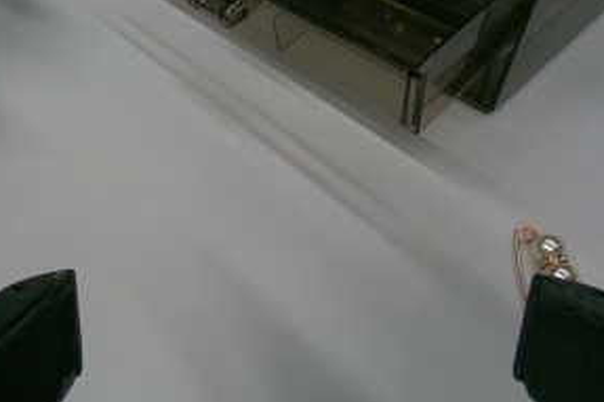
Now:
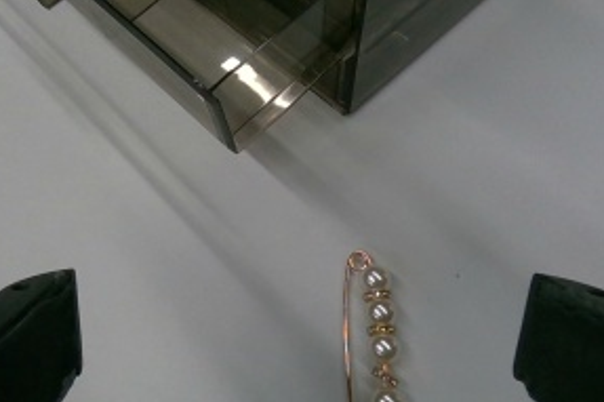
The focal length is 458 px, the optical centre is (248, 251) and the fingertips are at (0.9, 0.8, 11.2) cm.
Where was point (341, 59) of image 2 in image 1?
[498, 56]
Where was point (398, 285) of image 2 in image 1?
[570, 253]
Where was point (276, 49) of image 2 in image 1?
[455, 42]
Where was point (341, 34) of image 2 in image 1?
[497, 35]
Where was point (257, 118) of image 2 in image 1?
[436, 102]
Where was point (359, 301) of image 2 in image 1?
[532, 268]
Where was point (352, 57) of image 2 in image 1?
[510, 52]
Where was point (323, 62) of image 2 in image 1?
[479, 61]
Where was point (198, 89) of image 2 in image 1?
[403, 68]
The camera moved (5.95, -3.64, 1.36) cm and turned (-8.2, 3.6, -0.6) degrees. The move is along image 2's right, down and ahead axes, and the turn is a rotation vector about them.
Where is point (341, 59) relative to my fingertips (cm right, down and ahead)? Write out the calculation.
Same point in image 1: (498, 56)
Lens distortion: small
Without the rotation = (498, 56) rotated by (8.2, -3.6, 0.6) degrees = (481, -16)
Parallax in x = 481 - 341 = 140 px
Pixels from centre = 481 - 248 = 233 px
Depth = (focal length * move right - pixels from centre * move ahead) / parallax = (458 * 5.95 - 233 * 1.36) / 140 = (2725.1 - 316.88) / 140 = 2408.22 / 140 = 17.2 cm
Right of the camera = (x - centre x) * depth / focal length = (341 - 248) * 17.2 / 458 = 3.5 cm
Down from the camera = (y - centre y) * depth / focal length = (59 - 251) * 17.2 / 458 = -7.2 cm
Offset = (right, down, depth) - fingertips = (3.5, -7.2, 17.2) - (0.9, 0.8, 11.2) = (2.6, -8.0, 6.0) cm
Between the fingers? no
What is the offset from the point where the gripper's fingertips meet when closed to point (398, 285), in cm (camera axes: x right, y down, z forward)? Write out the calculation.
Same point in image 1: (570, 253)
Lens distortion: small
Without the rotation = (570, 253) rotated by (8.2, -3.6, 0.6) degrees = (532, 191)
Parallax in x = 532 - 398 = 134 px
Pixels from centre = 532 - 248 = 284 px
Depth = (focal length * move right - pixels from centre * move ahead) / parallax = (458 * 5.95 - 284 * 1.36) / 134 = (2725.1 - 386.24) / 134 = 2338.86 / 134 = 17.5 cm
Right of the camera = (x - centre x) * depth / focal length = (398 - 248) * 17.5 / 458 = 5.7 cm
Down from the camera = (y - centre y) * depth / focal length = (285 - 251) * 17.5 / 458 = 1.3 cm
Offset = (right, down, depth) - fingertips = (5.7, 1.3, 17.5) - (0.9, 0.8, 11.2) = (4.8, 0.5, 6.3) cm
Between the fingers? no
